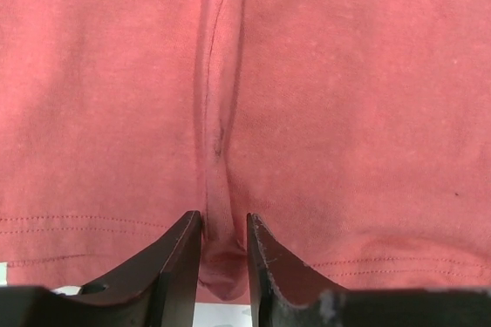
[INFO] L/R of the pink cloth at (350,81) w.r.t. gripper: Right
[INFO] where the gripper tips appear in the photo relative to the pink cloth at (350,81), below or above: Below
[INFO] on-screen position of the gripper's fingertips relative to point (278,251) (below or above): Above
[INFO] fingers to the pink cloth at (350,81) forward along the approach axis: 54 millimeters
